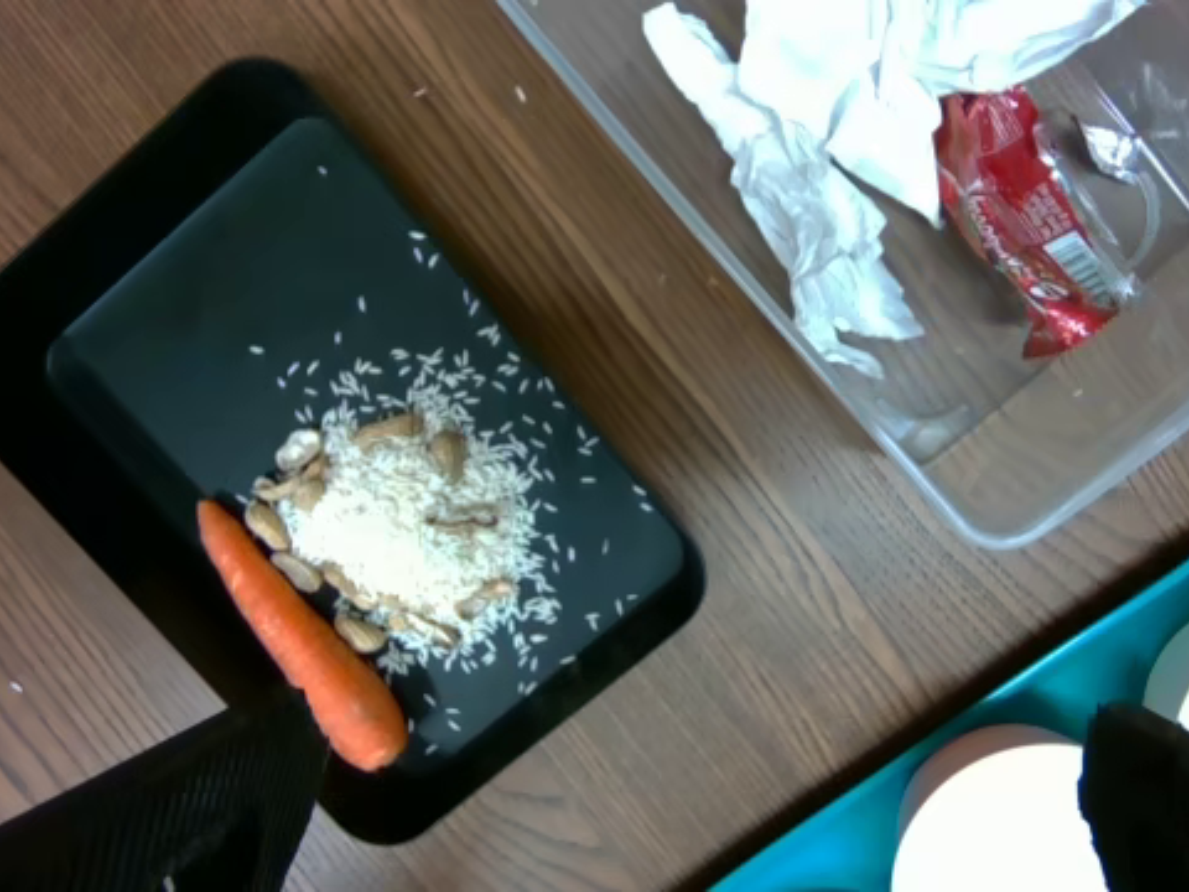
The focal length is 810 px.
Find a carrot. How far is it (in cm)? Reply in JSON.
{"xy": [357, 714], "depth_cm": 32.6}
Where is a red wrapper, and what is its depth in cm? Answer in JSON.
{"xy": [1006, 199], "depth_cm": 31.0}
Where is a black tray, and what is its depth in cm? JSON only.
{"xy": [219, 251], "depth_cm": 33.1}
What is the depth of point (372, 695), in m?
0.332
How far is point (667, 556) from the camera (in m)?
0.346
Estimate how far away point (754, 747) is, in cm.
35.8
